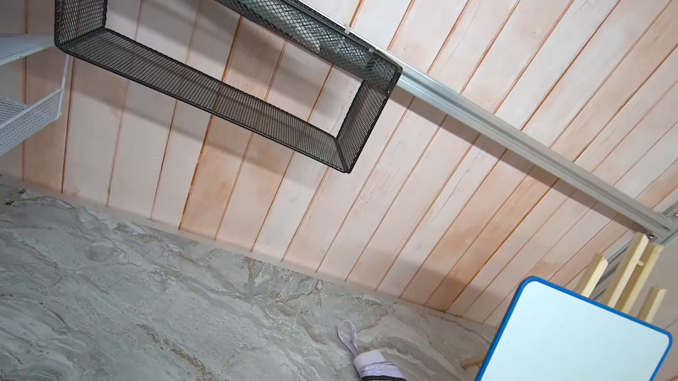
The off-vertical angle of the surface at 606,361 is 23 degrees.
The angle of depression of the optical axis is 24 degrees.
